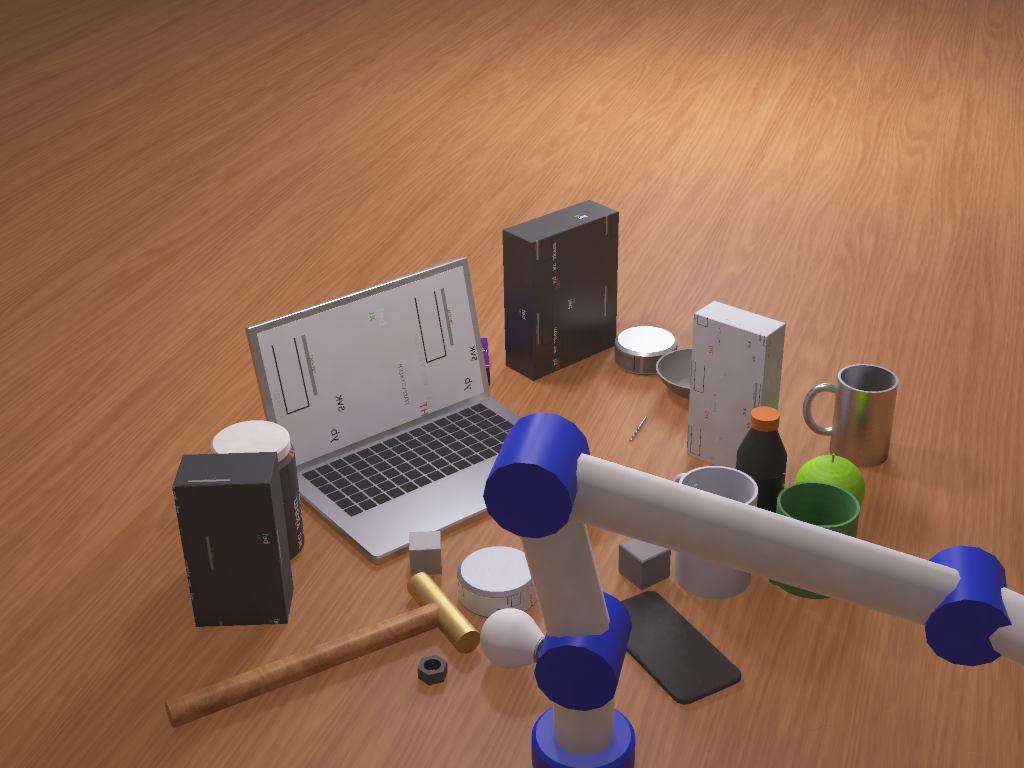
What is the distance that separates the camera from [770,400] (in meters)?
1.564

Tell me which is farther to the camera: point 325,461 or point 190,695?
point 325,461

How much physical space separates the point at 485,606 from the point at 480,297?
0.758 m

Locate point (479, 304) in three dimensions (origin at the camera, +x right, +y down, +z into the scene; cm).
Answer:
(-4.9, -11.9, 202.5)

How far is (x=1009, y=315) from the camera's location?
6.436ft

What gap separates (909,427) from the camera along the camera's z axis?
1698 mm

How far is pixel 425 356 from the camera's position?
169.1 centimetres

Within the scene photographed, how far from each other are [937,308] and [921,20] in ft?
5.414

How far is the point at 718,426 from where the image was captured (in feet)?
5.257

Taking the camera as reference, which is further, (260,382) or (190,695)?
(260,382)

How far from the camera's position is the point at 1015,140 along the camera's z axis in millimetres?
2605

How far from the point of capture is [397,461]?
1628 millimetres

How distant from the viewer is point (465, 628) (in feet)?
4.381

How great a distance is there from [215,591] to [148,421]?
0.448m

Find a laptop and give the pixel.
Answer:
(386, 407)

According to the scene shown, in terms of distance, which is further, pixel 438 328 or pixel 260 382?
pixel 438 328

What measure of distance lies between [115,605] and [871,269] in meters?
1.260

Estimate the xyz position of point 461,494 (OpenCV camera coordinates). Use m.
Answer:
(-0.058, 0.127, 1.565)
